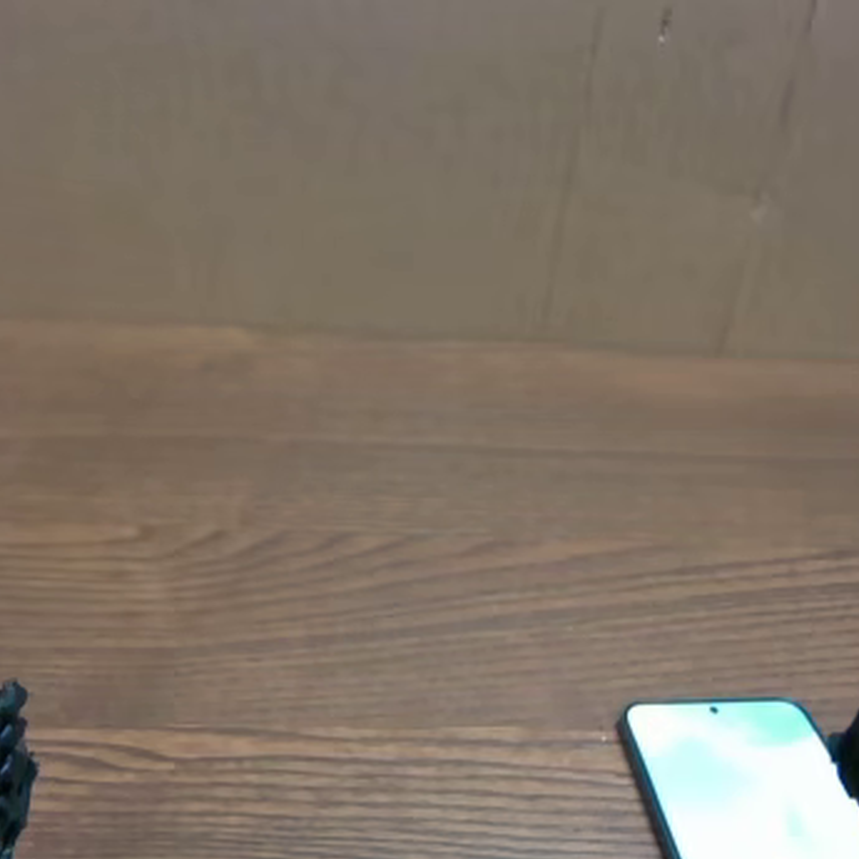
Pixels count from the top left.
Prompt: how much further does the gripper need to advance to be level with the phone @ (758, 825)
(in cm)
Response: approx. 11.7 centimetres

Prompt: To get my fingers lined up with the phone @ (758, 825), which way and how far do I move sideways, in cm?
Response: 11.6 centimetres right

